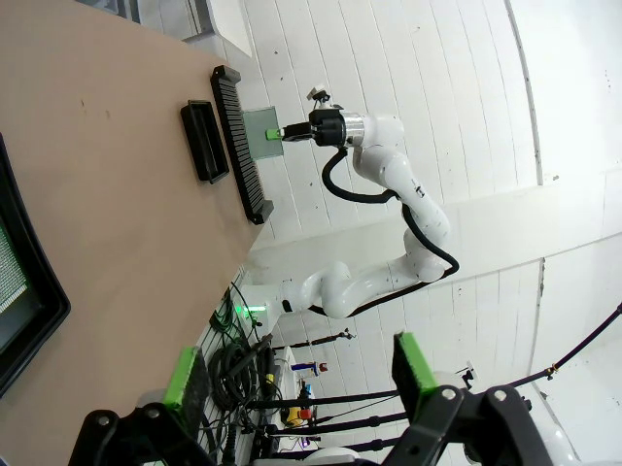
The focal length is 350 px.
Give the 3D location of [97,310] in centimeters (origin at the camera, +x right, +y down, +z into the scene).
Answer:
(-25.0, 8.6, 35.6)

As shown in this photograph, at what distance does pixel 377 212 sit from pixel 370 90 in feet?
2.558

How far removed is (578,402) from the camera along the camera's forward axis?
7.799ft

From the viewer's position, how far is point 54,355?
271mm

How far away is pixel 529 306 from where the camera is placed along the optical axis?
2462 mm

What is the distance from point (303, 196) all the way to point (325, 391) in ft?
5.431

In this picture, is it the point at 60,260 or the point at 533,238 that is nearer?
the point at 60,260

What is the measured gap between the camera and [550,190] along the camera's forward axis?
84.10 inches

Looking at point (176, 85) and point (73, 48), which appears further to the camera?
point (176, 85)

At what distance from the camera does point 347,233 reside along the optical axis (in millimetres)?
2236

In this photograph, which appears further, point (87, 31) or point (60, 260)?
point (87, 31)

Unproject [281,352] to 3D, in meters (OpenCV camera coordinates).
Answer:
(-0.124, 0.510, 1.491)

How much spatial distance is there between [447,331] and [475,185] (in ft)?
3.782

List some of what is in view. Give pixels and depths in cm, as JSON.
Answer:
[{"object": "held BCB", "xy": [257, 132], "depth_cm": 79.4}]

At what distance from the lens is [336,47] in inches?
78.10

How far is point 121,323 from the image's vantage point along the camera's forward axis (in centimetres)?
39.4

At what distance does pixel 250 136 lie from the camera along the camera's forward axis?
0.795 metres

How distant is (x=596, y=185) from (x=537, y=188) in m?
0.627
